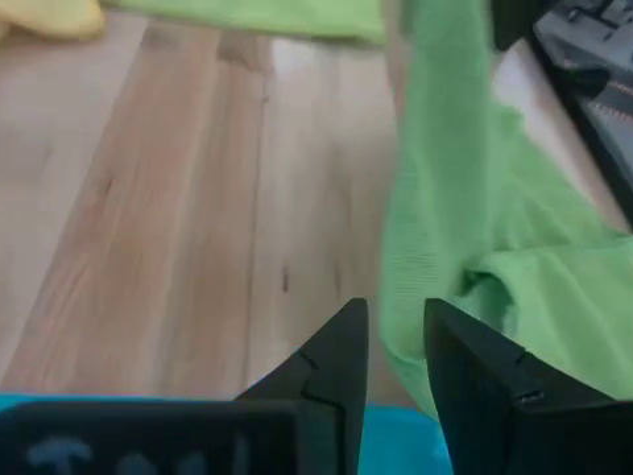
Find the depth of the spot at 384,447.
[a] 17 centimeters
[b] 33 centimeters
[a] 17 centimeters
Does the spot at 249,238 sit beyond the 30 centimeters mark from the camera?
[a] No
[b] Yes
[a] No
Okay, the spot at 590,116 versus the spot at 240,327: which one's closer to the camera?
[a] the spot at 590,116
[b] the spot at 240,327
[b] the spot at 240,327
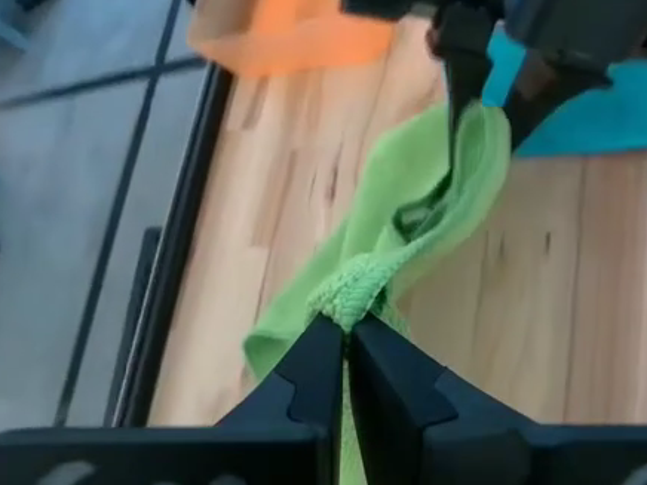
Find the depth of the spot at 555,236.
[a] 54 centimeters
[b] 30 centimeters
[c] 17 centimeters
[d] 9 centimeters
[b] 30 centimeters
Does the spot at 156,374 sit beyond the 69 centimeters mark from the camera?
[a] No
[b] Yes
[a] No
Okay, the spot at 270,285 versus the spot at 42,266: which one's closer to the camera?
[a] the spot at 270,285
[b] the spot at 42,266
[a] the spot at 270,285
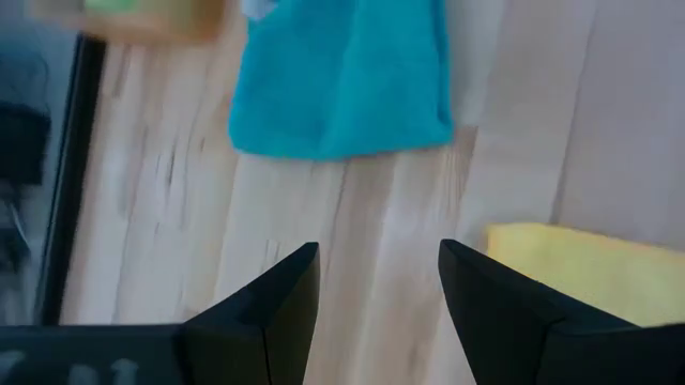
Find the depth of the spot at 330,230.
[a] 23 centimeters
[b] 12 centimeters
[a] 23 centimeters
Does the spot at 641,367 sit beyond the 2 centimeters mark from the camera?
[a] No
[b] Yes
[b] Yes
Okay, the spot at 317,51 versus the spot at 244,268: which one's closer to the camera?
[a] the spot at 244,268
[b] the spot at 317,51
[b] the spot at 317,51
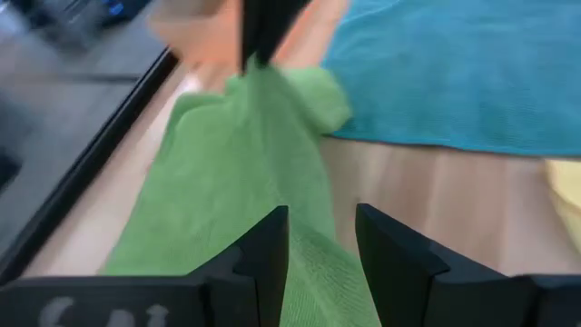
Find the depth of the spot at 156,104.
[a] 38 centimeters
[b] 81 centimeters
[a] 38 centimeters
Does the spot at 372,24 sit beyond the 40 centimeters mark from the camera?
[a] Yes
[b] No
[b] No
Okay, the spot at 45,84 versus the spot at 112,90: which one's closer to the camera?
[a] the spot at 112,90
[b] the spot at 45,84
[a] the spot at 112,90
